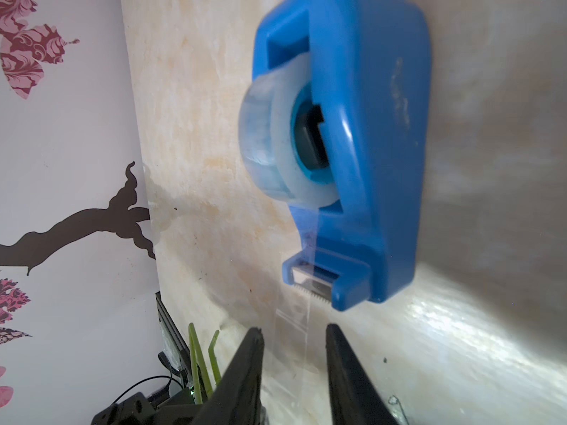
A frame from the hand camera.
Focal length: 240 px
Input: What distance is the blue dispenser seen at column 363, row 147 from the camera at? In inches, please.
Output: Looks like 3.0 inches.
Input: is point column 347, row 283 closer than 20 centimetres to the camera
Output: yes
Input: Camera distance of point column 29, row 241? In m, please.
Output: 0.508 metres from the camera.
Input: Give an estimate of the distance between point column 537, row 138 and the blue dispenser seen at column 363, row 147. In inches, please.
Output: I'd say 2.2 inches.
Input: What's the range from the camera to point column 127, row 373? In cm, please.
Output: 68.3 centimetres or so.
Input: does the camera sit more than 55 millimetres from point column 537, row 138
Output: yes
